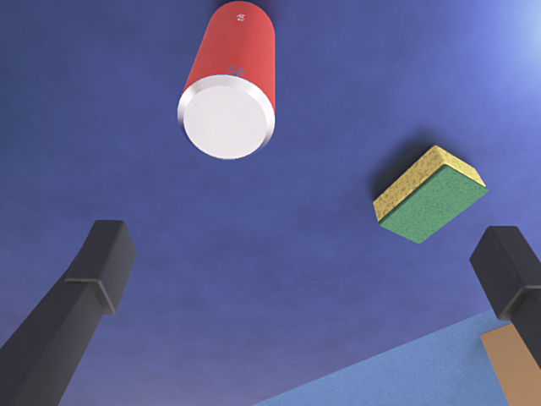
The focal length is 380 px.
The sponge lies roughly 0.29 metres from the fingertips.
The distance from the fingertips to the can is 0.11 metres.
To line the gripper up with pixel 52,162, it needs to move 0.24 metres to the left.
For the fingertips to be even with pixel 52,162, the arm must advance 0.24 metres.
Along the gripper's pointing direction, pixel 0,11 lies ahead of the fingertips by 0.23 metres.
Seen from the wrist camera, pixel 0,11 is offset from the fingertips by 0.22 metres to the left.
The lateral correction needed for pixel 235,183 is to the left.
